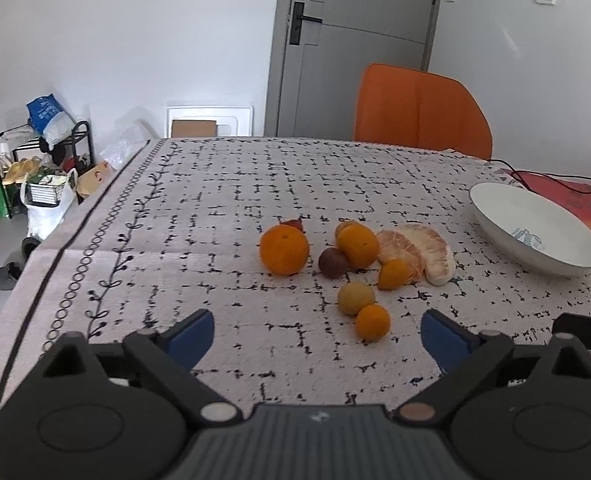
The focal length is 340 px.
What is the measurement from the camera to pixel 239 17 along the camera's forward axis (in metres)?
1.410

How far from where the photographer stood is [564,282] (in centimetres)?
30.2

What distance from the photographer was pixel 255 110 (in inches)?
66.98

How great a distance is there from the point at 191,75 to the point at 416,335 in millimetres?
1719

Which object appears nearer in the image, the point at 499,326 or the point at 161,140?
the point at 499,326

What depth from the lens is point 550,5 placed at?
0.733 m

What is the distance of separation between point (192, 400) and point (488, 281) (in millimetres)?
313

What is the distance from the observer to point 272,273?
0.285 metres

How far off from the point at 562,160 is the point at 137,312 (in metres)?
1.227

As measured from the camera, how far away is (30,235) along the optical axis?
135.5 centimetres

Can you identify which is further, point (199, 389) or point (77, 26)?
point (77, 26)

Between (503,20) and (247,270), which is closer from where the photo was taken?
(247,270)

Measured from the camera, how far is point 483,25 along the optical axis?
1131 mm

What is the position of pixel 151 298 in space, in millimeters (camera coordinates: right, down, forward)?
(-111, 45, 241)

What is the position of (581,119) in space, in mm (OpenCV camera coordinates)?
(908, -387, 742)

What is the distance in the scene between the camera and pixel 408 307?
0.260 m

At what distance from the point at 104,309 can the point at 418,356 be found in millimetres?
234
